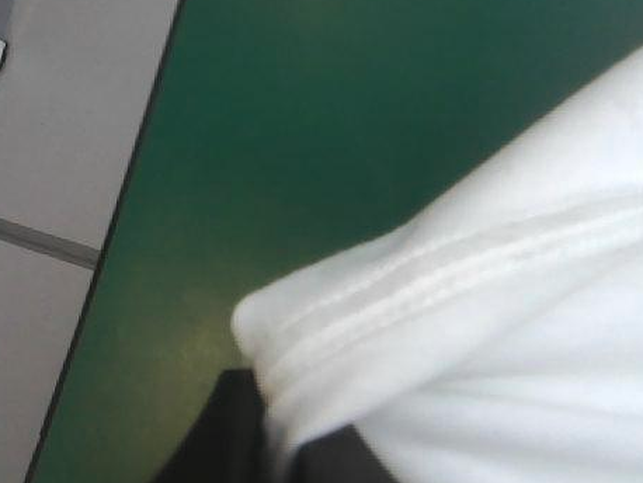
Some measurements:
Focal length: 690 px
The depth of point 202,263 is 24.2 cm.
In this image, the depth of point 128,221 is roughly 25.0 cm.
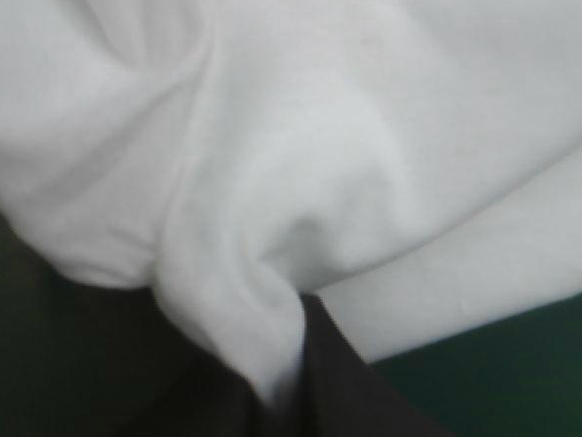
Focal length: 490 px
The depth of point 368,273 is 12.1 cm.
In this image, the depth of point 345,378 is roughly 8.2 cm.
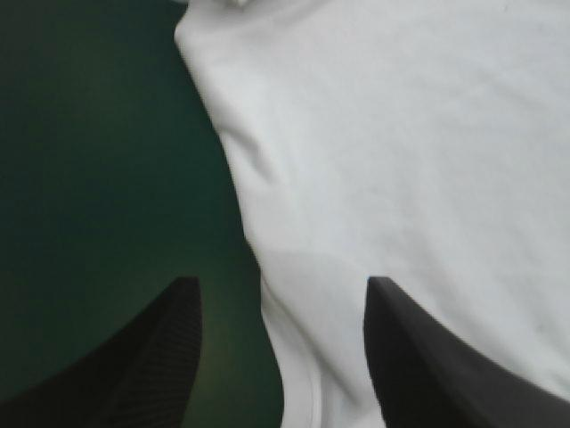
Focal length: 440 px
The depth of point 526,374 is 28.5 cm.
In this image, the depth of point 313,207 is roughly 30.7 cm.
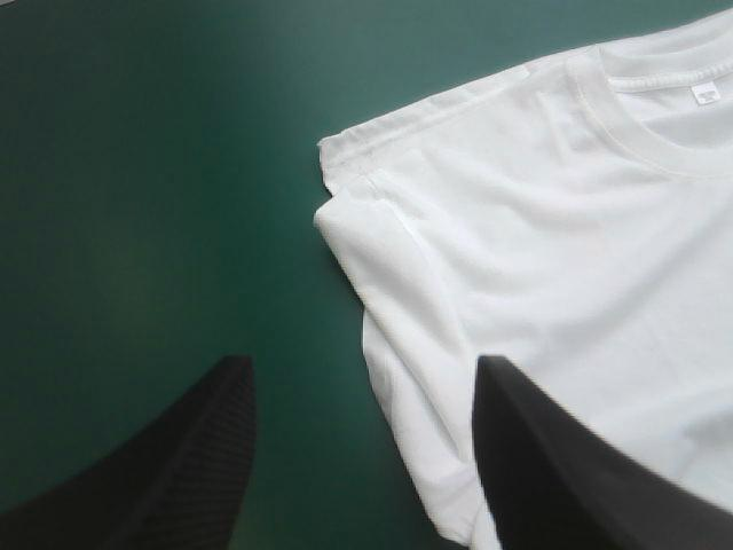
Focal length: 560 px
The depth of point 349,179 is 40.0 cm.
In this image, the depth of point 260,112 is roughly 43.5 cm.
